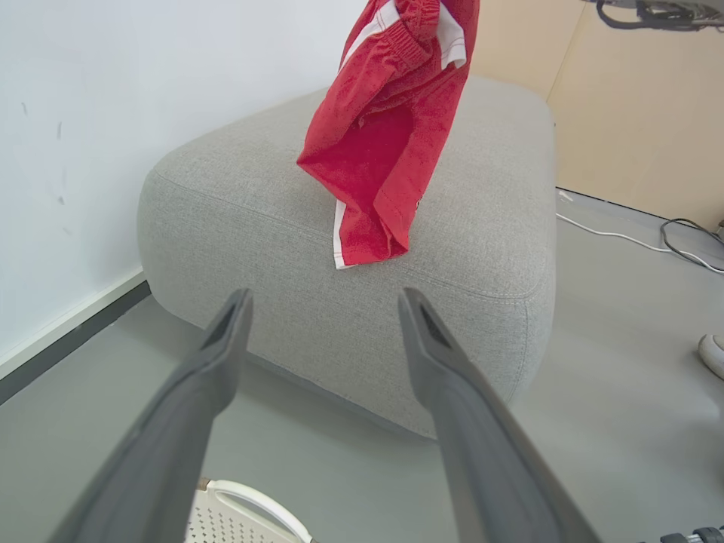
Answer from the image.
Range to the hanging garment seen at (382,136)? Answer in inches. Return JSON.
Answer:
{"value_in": 14.7}
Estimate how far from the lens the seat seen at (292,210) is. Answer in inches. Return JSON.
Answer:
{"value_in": 16.3}
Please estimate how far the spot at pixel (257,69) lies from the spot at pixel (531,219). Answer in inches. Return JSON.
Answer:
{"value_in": 25.6}
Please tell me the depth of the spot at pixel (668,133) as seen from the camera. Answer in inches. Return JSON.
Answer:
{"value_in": 47.8}
